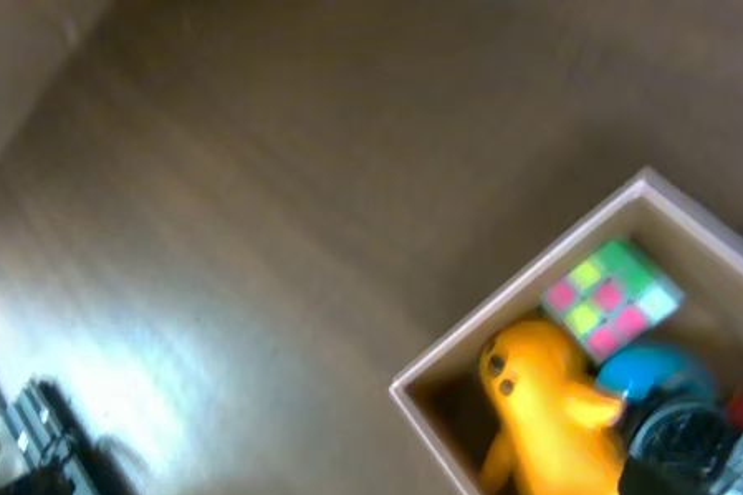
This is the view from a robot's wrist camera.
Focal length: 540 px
the multicoloured puzzle cube at 613,298 width (real)	6.4 centimeters
